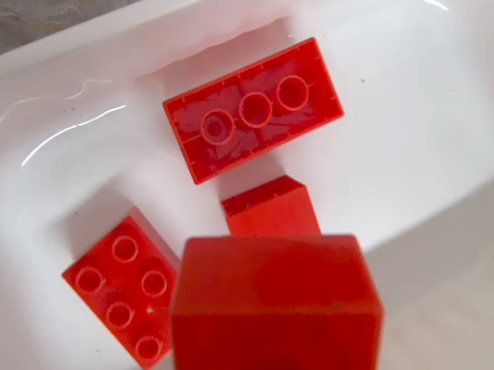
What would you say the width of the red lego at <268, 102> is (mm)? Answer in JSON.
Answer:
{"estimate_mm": 31}
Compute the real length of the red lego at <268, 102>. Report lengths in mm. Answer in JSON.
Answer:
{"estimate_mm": 62}
